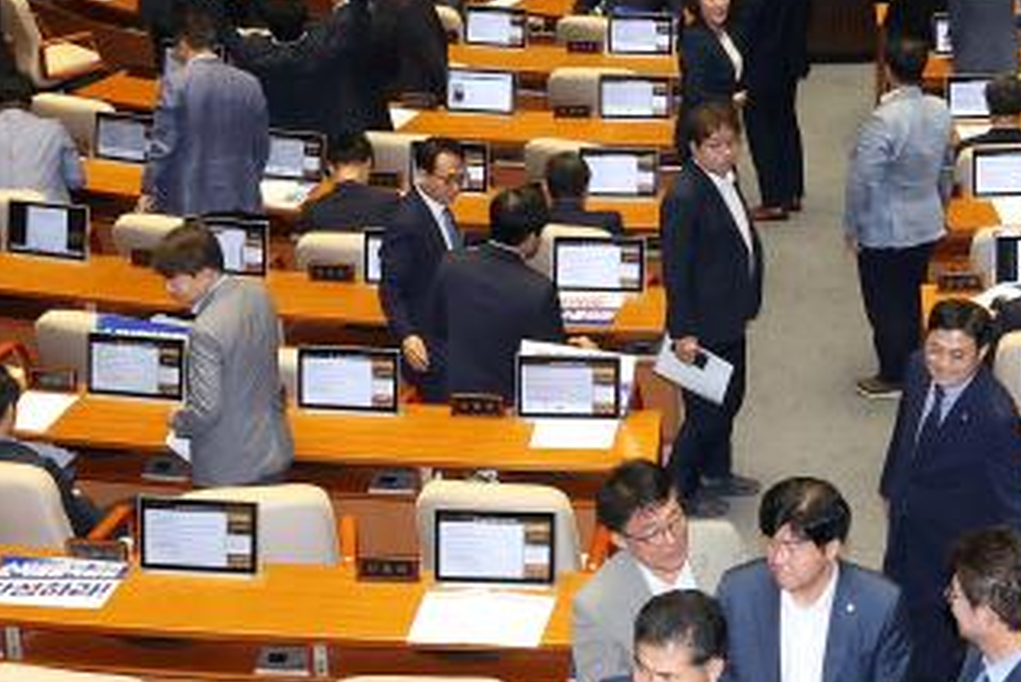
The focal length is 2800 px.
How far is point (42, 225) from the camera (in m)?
9.30
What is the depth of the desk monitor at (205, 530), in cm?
684.8
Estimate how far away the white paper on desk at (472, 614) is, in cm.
661.7
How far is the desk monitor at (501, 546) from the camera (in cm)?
680.5
